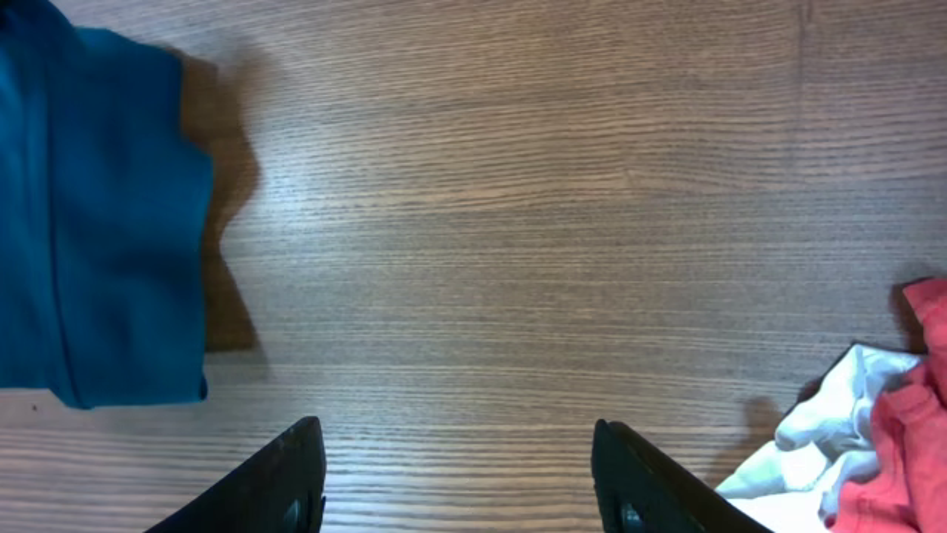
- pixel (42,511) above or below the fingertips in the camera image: below
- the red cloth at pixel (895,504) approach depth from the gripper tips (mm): 86
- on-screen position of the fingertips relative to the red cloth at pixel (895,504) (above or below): above
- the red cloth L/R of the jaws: right
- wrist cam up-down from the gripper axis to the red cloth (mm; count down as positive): +123
